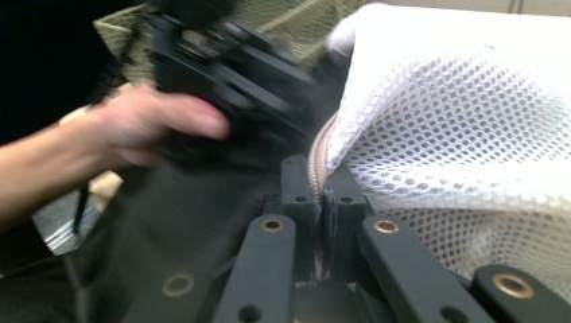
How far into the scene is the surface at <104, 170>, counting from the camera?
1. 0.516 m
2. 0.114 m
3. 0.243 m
3
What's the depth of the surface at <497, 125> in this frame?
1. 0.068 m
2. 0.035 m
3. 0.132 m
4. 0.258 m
3
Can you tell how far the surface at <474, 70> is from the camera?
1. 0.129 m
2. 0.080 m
1
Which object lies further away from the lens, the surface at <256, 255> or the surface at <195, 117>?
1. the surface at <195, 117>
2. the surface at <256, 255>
1
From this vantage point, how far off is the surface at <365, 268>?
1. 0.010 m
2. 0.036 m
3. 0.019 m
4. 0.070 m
4
